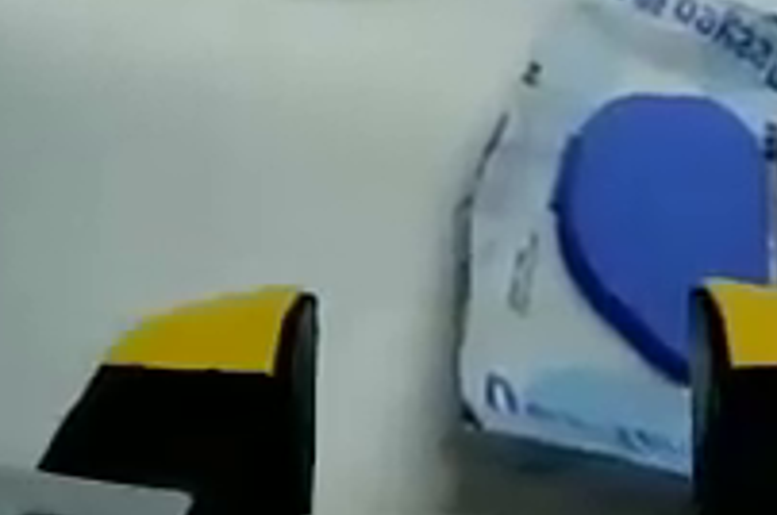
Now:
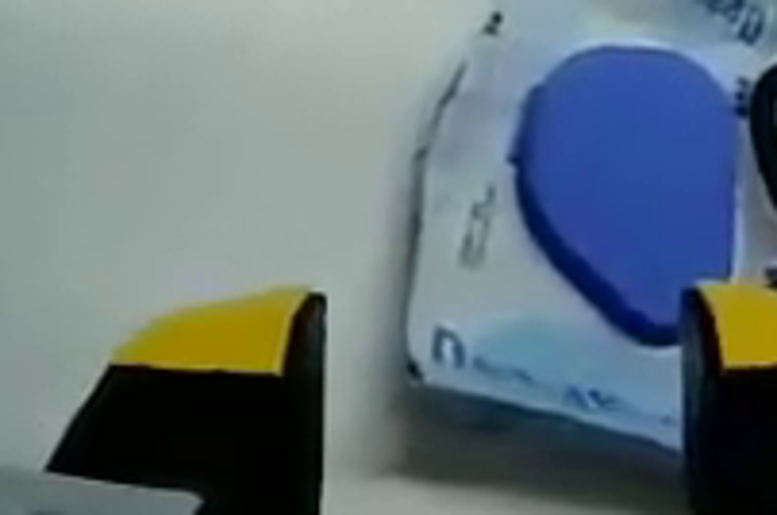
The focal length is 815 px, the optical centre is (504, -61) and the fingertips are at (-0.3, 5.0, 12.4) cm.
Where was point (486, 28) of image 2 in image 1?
[525, 78]
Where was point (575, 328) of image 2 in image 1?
[618, 371]
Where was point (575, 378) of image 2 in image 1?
[622, 420]
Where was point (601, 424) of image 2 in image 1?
[648, 463]
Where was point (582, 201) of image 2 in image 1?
[621, 246]
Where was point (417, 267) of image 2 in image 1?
[467, 314]
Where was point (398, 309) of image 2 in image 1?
[448, 356]
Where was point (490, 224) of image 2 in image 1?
[534, 271]
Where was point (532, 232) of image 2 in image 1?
[574, 277]
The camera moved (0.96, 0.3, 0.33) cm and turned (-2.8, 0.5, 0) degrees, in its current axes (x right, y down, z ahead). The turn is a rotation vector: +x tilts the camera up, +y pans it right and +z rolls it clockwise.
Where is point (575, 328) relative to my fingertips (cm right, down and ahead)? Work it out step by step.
Match in image 1: (618, 371)
Lens distortion: too large to triangulate
Depth ≈ 19.1 cm
Right of the camera ≈ 1.8 cm
Down from the camera ≈ 10.0 cm
From the fingertips = (right, down, depth) - fingertips = (1.8, 10.0, 19.1) - (-0.3, 5.0, 12.4) = (2.1, 5.0, 6.7) cm
Between the fingers? no
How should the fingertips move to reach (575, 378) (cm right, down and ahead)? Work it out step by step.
Match in image 1: (622, 420)
Lens distortion: too large to triangulate
Depth ≈ 17.3 cm
Right of the camera ≈ 1.7 cm
Down from the camera ≈ 10.5 cm
From the fingertips = (right, down, depth) - fingertips = (1.7, 10.5, 17.3) - (-0.3, 5.0, 12.4) = (2.0, 5.5, 4.9) cm
Between the fingers? no
